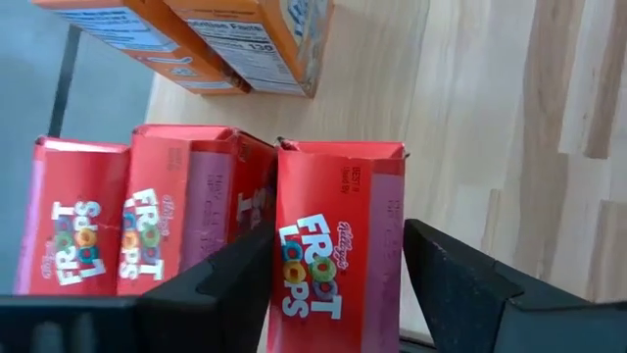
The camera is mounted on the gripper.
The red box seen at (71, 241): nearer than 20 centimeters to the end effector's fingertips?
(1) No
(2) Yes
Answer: 2
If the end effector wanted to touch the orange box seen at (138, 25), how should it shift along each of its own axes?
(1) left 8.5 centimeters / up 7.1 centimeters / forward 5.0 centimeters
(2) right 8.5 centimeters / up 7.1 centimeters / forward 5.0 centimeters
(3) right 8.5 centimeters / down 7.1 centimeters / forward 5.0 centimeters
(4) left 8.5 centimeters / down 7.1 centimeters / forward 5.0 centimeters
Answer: 1
